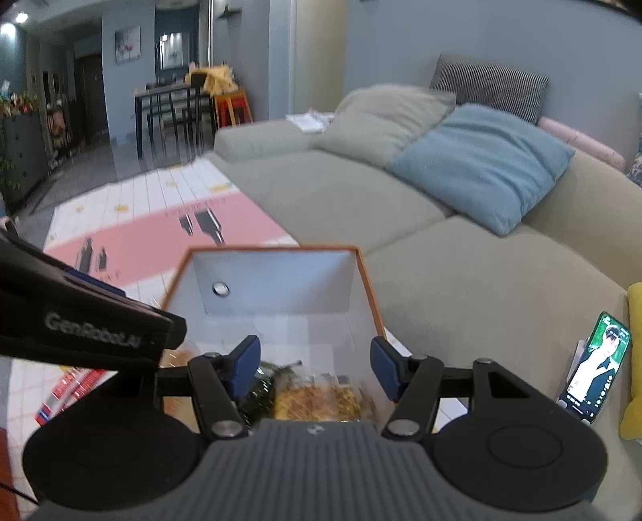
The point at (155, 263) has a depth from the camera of 513 mm.
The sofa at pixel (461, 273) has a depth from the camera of 506 mm.
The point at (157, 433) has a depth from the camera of 49 mm.
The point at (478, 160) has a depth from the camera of 667 mm.
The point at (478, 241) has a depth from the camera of 584 mm.
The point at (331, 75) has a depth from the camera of 2439 mm.
